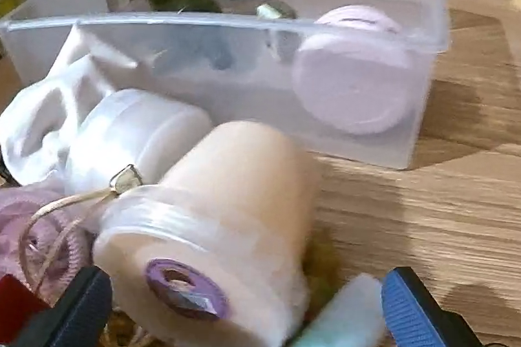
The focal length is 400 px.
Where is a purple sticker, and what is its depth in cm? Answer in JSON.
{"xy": [184, 289], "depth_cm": 11.2}
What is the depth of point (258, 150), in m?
0.13
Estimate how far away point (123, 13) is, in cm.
18.1
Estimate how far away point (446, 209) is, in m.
0.17
